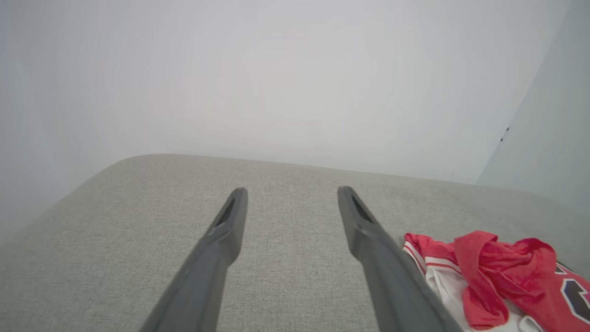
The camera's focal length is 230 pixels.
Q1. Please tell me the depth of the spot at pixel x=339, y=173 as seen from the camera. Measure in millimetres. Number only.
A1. 486

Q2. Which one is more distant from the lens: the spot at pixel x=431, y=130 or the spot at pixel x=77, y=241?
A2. spot at pixel x=431, y=130

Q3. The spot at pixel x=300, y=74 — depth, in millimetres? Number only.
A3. 560

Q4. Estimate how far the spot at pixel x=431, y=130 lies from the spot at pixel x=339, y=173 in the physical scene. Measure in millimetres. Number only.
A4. 374

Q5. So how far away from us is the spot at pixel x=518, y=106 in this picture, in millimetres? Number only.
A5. 658

